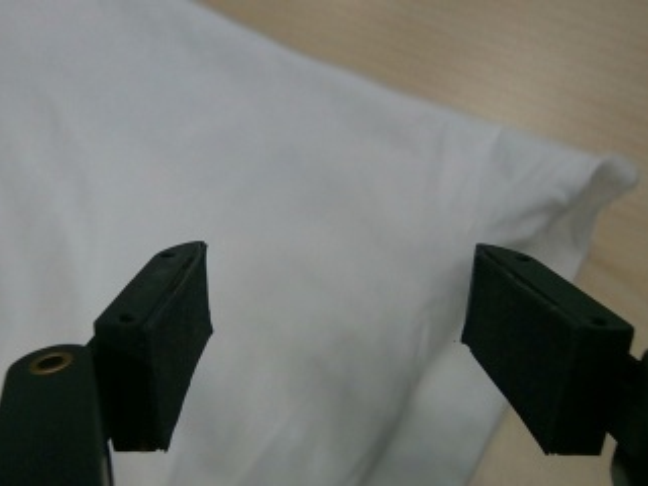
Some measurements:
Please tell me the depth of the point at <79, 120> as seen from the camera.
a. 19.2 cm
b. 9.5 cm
a
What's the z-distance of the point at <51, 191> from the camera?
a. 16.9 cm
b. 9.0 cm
a
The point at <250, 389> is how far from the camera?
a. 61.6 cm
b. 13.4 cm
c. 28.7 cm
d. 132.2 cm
b
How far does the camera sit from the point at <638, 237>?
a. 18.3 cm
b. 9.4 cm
a
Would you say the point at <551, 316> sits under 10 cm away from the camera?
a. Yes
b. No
a
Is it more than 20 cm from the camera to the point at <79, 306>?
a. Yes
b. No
b
